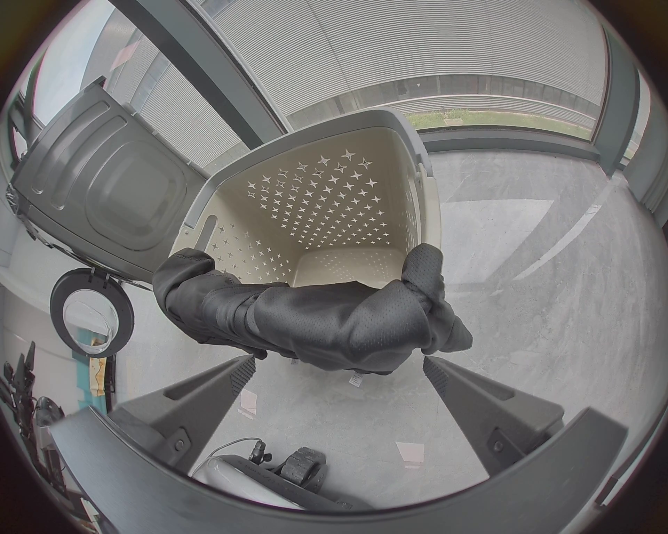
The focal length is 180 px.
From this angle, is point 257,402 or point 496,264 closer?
point 496,264

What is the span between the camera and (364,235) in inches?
17.21

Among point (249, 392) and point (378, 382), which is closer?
point (378, 382)

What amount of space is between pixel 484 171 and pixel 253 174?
684 mm

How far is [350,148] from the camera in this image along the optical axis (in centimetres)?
23.2

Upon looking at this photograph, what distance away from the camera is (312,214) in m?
0.39

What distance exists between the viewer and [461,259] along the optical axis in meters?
0.40

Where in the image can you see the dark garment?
(313,319)

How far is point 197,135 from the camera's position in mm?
573

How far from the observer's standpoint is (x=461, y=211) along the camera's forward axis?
441 millimetres

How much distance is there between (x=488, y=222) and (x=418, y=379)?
446 mm

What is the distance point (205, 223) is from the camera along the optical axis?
307 millimetres

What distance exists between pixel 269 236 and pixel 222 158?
25.08 inches

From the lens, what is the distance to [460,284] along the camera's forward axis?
0.38 metres

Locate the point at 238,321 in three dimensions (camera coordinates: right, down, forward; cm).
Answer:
(-9.4, 5.4, 16.2)

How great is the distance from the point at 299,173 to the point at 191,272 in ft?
0.78

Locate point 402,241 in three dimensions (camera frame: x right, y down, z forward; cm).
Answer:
(15.3, -5.7, 39.1)

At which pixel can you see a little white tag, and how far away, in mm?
(355, 378), 387 mm

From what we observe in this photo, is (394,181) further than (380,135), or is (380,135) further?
(394,181)
